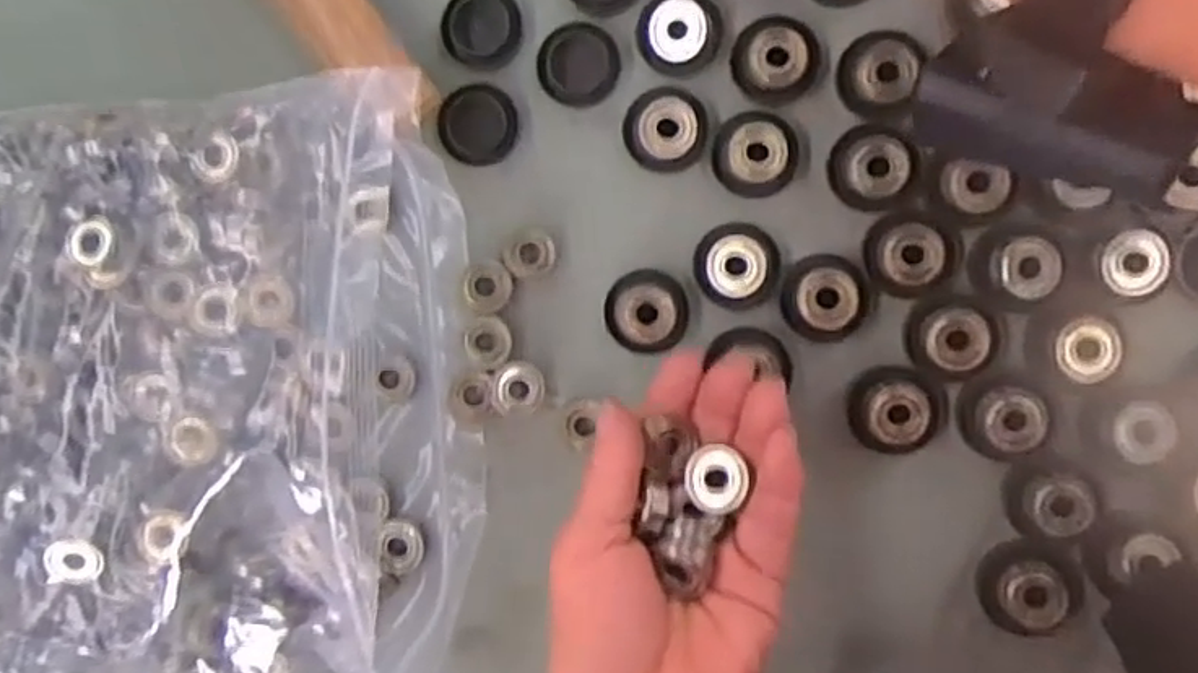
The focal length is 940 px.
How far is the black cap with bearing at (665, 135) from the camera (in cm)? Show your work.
Opposite edges: (622, 130), (708, 130)
True size ≈ 3.3 cm
Size in pixels = 708 - 622 = 86 px
Distance from the camera = focal length × true size / size in pixels = 940 × 3.3 / 86 = 36.1 cm
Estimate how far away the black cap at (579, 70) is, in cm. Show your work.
Opposite edges: (578, 22), (577, 108)
True size ≈ 3.3 cm
Size in pixels = √((578 - 577)² + (108 - 22)²) = 86 px
Distance from the camera = focal length × true size / size in pixels = 940 × 3.3 / 86 = 36.1 cm
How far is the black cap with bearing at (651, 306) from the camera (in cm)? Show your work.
Opposite edges: (603, 312), (690, 312)
True size ≈ 3.3 cm
Size in pixels = 690 - 603 = 87 px
Distance from the camera = focal length × true size / size in pixels = 940 × 3.3 / 87 = 35.7 cm
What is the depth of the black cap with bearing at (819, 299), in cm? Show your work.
Opposite edges: (779, 299), (871, 299)
True size ≈ 3.4 cm
Size in pixels = 871 - 779 = 92 px
Distance from the camera = focal length × true size / size in pixels = 940 × 3.4 / 92 = 34.7 cm
